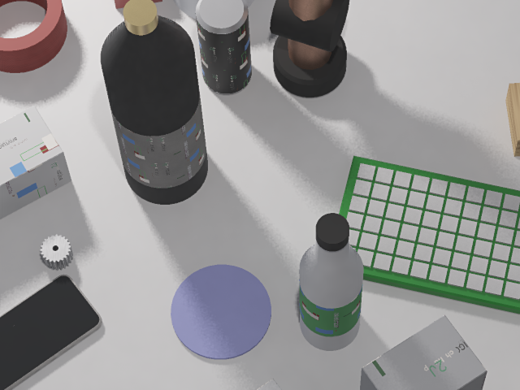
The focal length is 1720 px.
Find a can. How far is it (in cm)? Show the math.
Pixel: (224, 44)
Opposite edges: (200, 48), (249, 44)
Size in pixels = sqrt((249 - 200)^2 + (48 - 44)^2) = 49 px
True size: about 5.1 cm
Depth = focal length * true size / size in pixels = 1720 * 5.1 / 49 = 179.0 cm
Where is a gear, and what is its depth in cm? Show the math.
Pixel: (57, 252)
Opposite edges: (51, 236), (62, 269)
Size in pixels = sqrt((62 - 51)^2 + (269 - 236)^2) = 35 px
True size: about 3.6 cm
Depth = focal length * true size / size in pixels = 1720 * 3.6 / 35 = 176.9 cm
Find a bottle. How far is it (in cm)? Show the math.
Pixel: (155, 105)
Opposite edges: (111, 107), (199, 96)
Size in pixels = sqrt((199 - 111)^2 + (107 - 96)^2) = 89 px
True size: about 8.5 cm
Depth = focal length * true size / size in pixels = 1720 * 8.5 / 89 = 164.3 cm
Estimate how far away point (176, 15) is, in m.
1.89
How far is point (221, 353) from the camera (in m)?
1.71
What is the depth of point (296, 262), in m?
1.76
